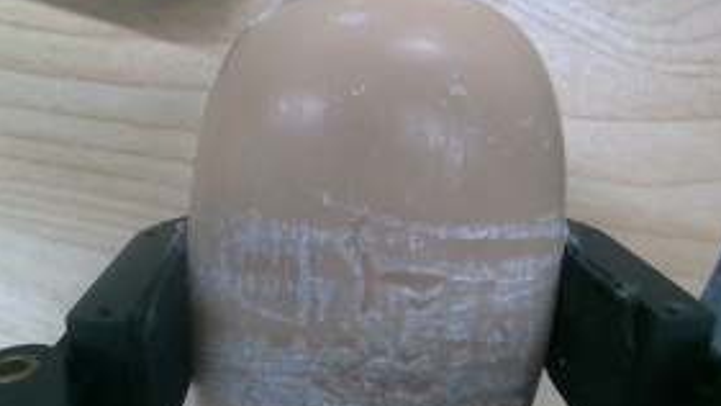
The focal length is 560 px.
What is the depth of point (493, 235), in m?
0.07
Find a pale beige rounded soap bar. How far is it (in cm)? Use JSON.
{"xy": [375, 232], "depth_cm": 7.3}
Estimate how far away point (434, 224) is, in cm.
7.4
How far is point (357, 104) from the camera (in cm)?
7.1
